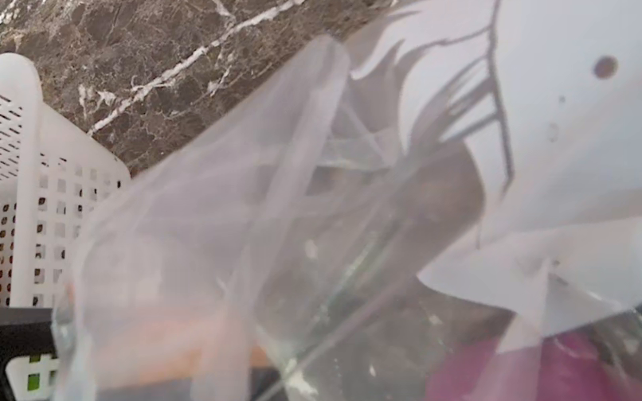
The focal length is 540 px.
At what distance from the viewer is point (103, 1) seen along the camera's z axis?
36.7 cm

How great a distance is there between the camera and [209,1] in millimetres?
319

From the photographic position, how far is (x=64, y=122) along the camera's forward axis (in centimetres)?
25.3

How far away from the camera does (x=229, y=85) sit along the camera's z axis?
12.02 inches

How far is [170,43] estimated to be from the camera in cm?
33.0

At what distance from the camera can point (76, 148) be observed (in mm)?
261

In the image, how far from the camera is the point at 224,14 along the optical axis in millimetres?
311
